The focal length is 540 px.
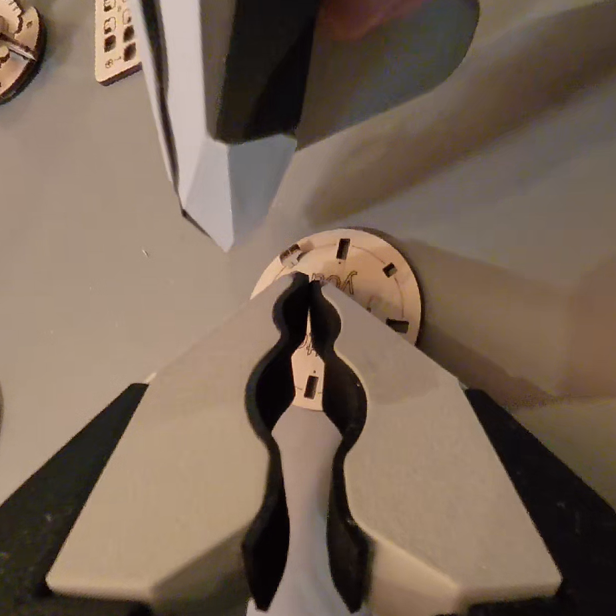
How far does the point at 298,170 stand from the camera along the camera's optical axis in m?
0.174

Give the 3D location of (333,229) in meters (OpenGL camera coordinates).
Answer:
(0.008, 0.022, -0.161)

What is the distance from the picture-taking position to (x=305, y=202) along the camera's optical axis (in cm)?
17.0

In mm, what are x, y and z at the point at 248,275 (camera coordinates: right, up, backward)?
(-19, 9, -171)

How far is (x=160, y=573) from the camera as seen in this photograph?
0.209 feet

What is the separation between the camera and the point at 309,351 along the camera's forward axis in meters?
0.153

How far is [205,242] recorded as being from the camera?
0.181 m

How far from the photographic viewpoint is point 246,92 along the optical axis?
73mm

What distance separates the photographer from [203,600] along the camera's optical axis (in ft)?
0.210

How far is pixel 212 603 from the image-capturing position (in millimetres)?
65

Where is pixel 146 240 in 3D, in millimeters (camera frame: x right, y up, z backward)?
(-57, 23, -192)

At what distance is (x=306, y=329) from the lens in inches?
4.88
